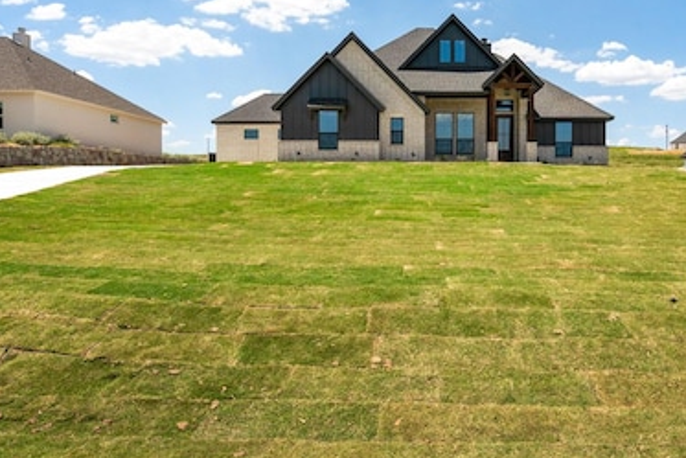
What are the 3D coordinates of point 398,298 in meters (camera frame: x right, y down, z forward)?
(0.89, 1.05, 7.69)

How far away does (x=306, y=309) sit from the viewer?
7.52 metres

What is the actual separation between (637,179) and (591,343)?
1359 cm

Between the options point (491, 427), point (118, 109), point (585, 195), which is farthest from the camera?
point (118, 109)

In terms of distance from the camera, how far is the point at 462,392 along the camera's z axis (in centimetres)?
551

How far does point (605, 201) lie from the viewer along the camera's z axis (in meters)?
13.7

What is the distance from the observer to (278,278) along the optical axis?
8.66m

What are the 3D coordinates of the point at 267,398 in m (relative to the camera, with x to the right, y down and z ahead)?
(-0.75, 1.80, 5.74)

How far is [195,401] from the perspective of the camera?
5799mm

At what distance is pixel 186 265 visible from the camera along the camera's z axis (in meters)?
9.41

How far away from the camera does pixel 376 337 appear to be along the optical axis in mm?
6729

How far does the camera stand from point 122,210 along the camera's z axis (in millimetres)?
13788

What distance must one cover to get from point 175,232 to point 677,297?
9.85 metres

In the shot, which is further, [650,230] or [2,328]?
[650,230]

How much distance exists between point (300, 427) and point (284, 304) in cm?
267

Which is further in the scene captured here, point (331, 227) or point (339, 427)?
point (331, 227)

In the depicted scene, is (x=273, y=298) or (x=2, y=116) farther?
(x=2, y=116)

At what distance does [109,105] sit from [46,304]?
3159 centimetres

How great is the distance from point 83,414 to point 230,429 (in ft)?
5.26

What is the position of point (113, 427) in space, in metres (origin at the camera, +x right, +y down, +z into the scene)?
(-2.18, 1.92, 5.51)

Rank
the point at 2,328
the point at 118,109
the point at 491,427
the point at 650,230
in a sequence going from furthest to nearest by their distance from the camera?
the point at 118,109 → the point at 650,230 → the point at 2,328 → the point at 491,427

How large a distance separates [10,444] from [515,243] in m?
8.32

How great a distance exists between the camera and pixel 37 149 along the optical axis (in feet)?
89.3
